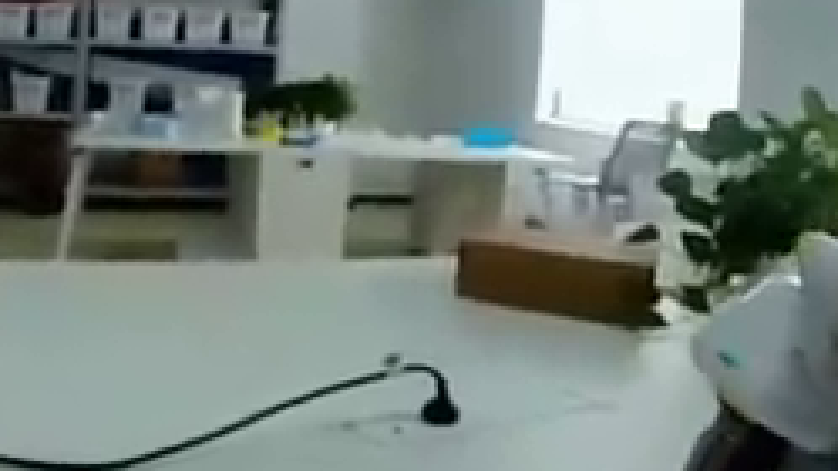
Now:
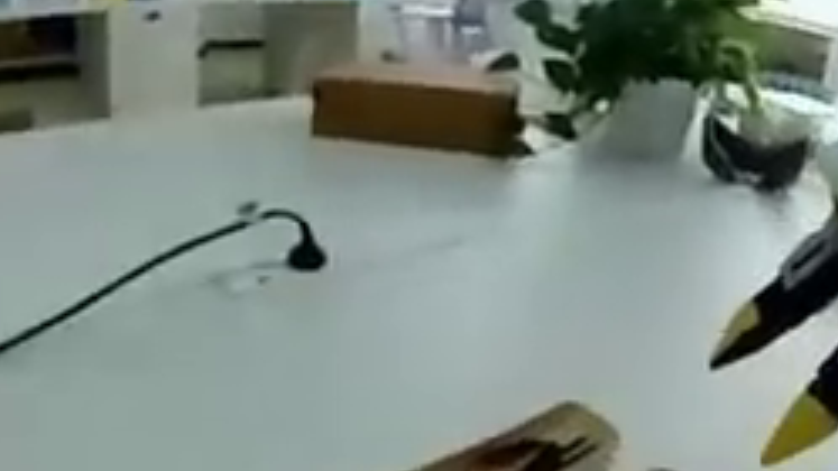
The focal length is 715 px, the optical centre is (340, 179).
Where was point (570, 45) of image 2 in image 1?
[708, 218]
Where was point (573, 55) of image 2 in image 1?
[711, 229]
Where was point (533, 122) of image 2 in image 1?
[669, 294]
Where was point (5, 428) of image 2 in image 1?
out of view
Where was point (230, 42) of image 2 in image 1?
[379, 196]
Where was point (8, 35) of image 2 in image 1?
[160, 165]
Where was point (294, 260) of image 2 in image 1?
[428, 414]
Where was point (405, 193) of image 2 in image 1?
[539, 358]
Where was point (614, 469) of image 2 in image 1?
out of view
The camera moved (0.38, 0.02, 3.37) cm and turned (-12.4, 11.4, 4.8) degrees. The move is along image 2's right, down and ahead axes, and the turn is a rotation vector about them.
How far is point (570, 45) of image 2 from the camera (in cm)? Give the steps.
Same point in image 1: (708, 218)
Lens distortion: too large to triangulate
Depth: about 98.1 cm
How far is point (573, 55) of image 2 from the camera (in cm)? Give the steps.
Same point in image 1: (711, 229)
Lens distortion: too large to triangulate
Depth: about 97.3 cm
